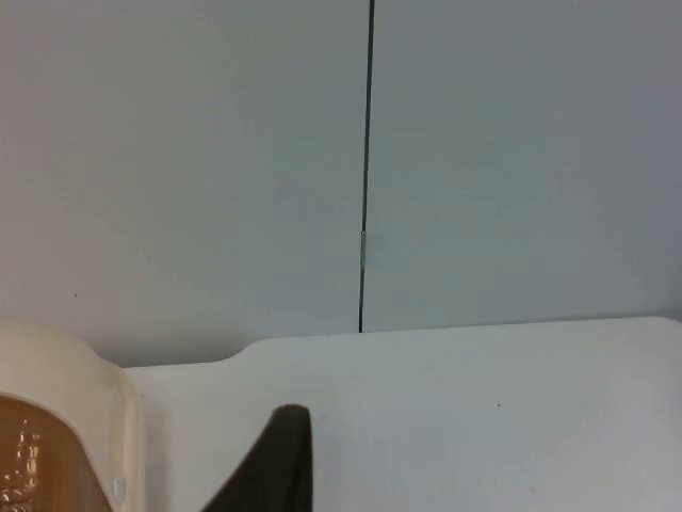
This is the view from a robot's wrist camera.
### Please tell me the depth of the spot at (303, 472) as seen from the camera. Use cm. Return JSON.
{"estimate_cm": 9.2}

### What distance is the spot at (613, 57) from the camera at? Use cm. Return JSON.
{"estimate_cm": 54.1}

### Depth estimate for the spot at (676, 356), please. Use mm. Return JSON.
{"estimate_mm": 725}

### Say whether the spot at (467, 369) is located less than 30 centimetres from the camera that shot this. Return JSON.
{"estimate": false}

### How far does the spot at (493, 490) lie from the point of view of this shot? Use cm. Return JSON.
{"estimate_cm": 59.2}

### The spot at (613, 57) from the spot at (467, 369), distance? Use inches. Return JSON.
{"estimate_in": 13.3}

